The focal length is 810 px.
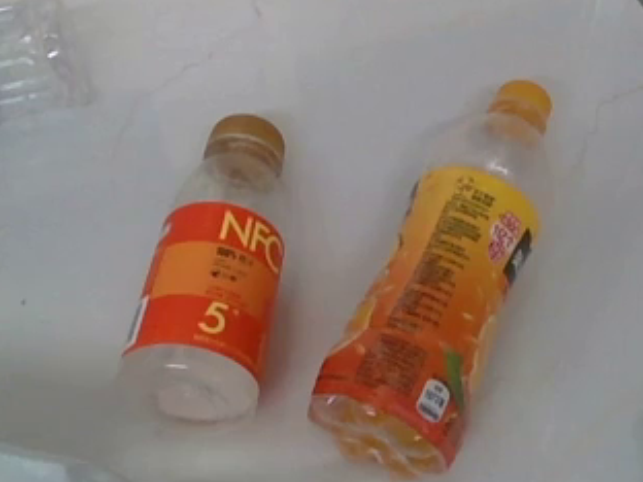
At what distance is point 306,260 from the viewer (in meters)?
0.415

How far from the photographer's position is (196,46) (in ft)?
1.678

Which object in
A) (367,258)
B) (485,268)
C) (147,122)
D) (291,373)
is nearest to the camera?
(485,268)

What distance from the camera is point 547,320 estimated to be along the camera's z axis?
15.11 inches

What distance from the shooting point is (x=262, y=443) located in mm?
361

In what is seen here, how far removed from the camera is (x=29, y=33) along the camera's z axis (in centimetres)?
44.7

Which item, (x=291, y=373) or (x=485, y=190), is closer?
(x=485, y=190)

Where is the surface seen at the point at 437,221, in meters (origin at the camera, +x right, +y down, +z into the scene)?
(0.051, -0.009, 0.350)

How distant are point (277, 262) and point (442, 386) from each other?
101 millimetres

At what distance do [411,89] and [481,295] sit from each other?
0.599 ft

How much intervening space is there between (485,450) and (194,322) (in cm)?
13.7

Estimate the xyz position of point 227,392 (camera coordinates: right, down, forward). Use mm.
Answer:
(-37, 61, 333)

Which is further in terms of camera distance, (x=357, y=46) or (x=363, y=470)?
(x=357, y=46)

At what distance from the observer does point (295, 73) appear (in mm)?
492

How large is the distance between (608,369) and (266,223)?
171 millimetres

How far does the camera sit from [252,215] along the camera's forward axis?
0.368m

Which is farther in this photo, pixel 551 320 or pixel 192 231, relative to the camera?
pixel 551 320

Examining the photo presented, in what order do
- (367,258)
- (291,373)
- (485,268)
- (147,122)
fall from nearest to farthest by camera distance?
(485,268) → (291,373) → (367,258) → (147,122)

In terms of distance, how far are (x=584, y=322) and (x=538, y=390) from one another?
43 millimetres

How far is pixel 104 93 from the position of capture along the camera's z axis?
1.616 feet

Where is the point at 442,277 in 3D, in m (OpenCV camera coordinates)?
(0.050, 0.015, 0.333)

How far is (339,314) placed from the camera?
39.5 cm

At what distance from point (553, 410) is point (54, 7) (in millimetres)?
337
